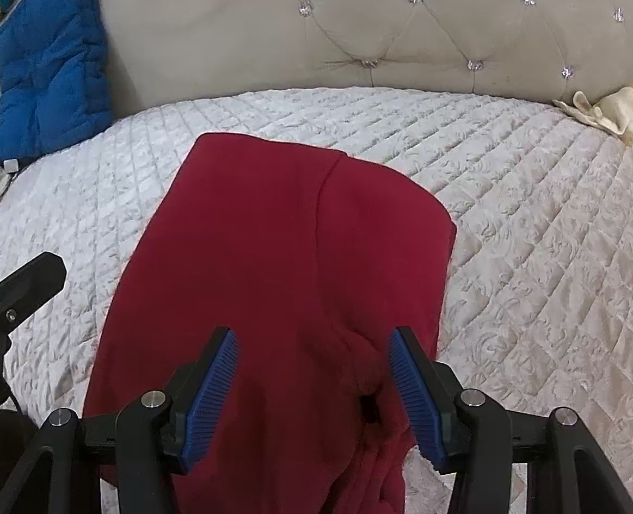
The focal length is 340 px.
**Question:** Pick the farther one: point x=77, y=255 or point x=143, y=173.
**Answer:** Point x=143, y=173

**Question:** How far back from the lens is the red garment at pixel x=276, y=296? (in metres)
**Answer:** 0.169 m

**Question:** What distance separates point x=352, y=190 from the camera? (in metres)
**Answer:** 0.205 m

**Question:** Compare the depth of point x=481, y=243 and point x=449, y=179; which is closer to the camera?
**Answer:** Point x=481, y=243

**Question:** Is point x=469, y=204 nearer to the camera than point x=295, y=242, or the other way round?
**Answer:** Point x=295, y=242

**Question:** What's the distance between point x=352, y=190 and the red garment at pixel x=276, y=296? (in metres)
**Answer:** 0.083 m

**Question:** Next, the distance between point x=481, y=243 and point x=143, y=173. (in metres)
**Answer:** 0.400 m

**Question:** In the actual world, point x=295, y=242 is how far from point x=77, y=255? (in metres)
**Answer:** 0.285 m

